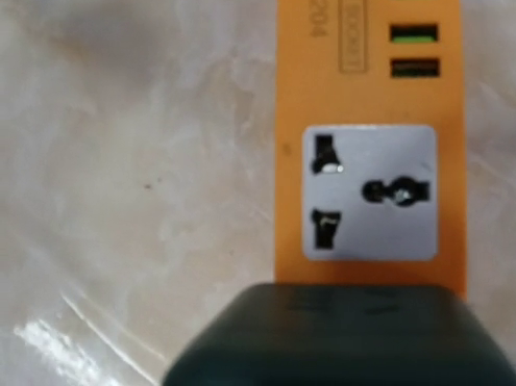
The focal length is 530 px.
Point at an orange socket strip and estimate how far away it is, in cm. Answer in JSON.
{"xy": [369, 16], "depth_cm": 13.6}
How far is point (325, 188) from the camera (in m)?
0.13
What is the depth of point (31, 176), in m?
0.17
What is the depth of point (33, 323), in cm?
16.6
